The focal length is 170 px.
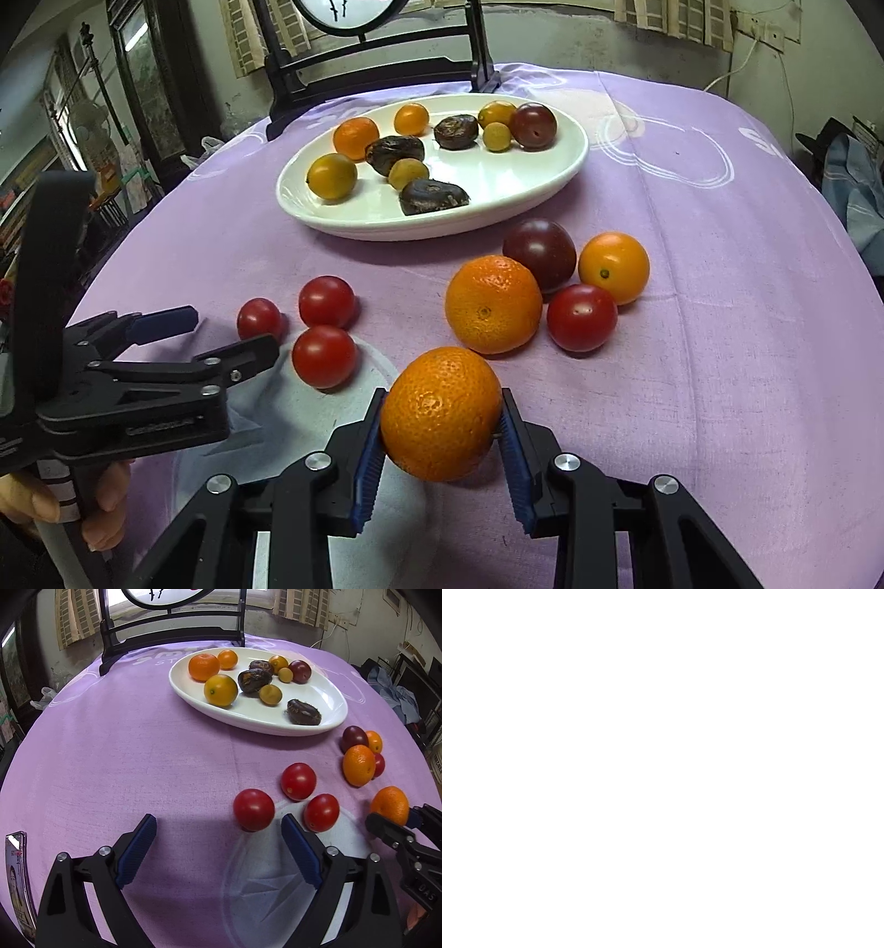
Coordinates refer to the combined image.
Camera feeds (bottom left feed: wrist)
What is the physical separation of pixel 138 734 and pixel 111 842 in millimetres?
116

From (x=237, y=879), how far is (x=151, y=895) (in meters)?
0.063

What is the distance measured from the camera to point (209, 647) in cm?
33.3

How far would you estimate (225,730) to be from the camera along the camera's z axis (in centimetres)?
17.4

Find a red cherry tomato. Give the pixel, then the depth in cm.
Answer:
(254, 809), 10.7 cm

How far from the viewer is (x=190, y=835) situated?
4.58 inches

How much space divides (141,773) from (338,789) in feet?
0.628

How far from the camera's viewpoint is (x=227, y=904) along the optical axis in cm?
8.8

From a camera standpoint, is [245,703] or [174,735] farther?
[245,703]

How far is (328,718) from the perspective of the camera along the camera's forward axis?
0.596ft

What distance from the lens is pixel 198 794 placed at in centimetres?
13.4

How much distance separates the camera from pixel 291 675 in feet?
0.752

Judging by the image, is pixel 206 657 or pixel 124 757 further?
pixel 206 657

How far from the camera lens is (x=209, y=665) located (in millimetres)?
204

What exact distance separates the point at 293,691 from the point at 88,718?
0.316m

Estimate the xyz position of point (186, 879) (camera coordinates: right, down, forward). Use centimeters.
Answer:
(-2.2, 7.4, 9.8)

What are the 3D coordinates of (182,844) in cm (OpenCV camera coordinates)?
(-2.6, 5.3, 11.2)

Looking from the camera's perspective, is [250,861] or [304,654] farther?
[304,654]
